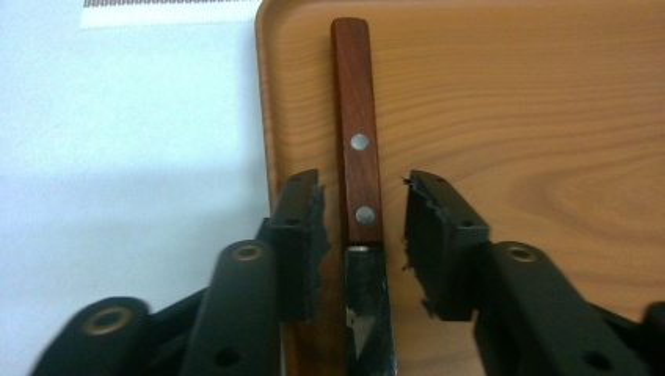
Q1. Give the pixel coordinates of the tray.
A1. (510, 118)

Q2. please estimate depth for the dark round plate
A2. no dark round plate visible

Q3. Point to a knife, then give the depth in millimeters.
A3. (358, 188), 115 mm

